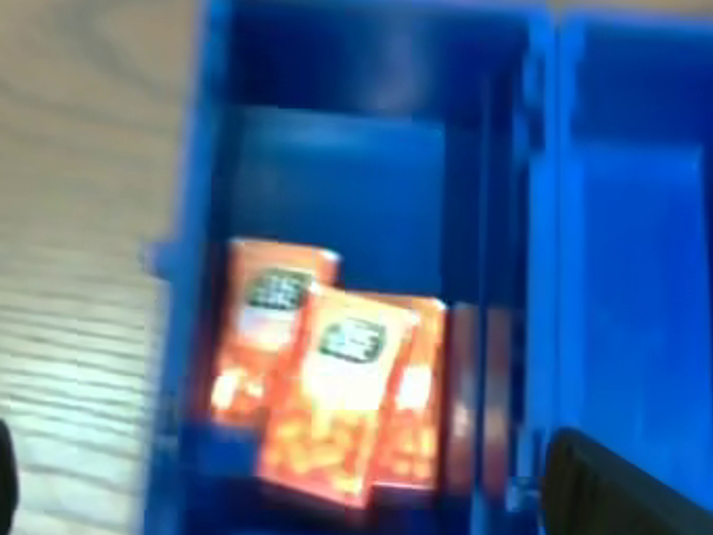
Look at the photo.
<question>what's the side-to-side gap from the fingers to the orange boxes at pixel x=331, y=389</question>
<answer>right 15 mm</answer>
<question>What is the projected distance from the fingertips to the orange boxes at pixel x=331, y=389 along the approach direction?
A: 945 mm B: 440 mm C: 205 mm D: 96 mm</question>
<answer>D</answer>
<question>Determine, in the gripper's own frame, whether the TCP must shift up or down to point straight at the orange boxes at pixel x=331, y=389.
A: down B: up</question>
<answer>A</answer>
